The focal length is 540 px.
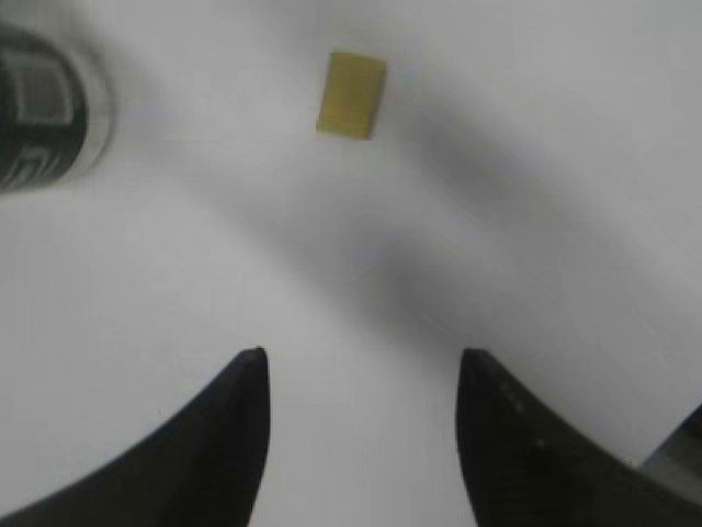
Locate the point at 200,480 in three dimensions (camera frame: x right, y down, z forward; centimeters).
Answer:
(-2.0, 3.2, 7.3)

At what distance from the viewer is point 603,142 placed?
0.761ft

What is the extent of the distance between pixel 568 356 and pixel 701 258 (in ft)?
0.236

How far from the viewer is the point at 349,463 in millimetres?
264

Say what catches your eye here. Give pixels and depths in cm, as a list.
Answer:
- eraser (351,97): 21.8 cm

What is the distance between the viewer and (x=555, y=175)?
9.24 inches

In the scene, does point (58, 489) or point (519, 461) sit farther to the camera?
point (58, 489)

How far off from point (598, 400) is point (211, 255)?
0.631ft

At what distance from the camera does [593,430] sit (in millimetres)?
259

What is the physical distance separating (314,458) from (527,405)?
19.4 centimetres

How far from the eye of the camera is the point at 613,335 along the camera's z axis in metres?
0.249

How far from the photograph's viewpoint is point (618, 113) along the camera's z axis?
0.230 metres

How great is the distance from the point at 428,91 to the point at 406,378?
0.130 metres

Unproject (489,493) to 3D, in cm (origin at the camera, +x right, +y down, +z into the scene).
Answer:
(2.5, 4.5, 9.8)

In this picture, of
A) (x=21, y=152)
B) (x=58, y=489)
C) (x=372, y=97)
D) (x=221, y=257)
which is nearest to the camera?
(x=21, y=152)

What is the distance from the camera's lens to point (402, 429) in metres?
0.260

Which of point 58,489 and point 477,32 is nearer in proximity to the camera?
point 477,32

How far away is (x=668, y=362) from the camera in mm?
252
